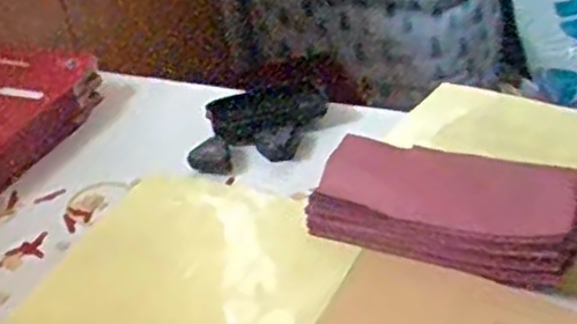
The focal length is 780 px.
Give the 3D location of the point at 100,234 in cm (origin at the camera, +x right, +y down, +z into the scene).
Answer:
(-15.6, 6.0, 63.6)

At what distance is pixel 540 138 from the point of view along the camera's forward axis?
2.338 ft

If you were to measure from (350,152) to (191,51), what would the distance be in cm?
97.8

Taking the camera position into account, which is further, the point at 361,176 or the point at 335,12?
the point at 335,12

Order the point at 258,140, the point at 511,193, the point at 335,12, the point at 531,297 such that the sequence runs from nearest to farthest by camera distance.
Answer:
the point at 531,297 → the point at 511,193 → the point at 258,140 → the point at 335,12

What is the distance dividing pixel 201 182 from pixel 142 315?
0.151m

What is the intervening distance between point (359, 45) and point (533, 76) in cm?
35.3

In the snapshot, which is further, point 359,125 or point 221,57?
point 221,57

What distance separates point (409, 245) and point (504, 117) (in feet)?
0.691

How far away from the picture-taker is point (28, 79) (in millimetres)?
813

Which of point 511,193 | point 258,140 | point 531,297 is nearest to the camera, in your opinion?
point 531,297

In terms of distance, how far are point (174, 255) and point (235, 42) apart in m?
0.973

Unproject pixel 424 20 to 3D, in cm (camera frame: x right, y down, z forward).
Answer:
(25.9, -27.1, 150.9)

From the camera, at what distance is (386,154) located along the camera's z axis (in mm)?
637

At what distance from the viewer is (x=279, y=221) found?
63.1 centimetres

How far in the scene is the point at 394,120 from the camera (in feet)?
2.431

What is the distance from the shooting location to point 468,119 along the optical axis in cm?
72.9

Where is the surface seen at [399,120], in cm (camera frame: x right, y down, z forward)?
(10.4, -3.9, 74.3)

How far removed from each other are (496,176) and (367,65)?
97.2 centimetres

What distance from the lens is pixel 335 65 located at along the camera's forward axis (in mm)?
1562

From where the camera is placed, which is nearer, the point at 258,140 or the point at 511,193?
the point at 511,193

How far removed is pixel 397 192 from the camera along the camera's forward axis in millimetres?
593

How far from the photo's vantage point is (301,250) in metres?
0.601
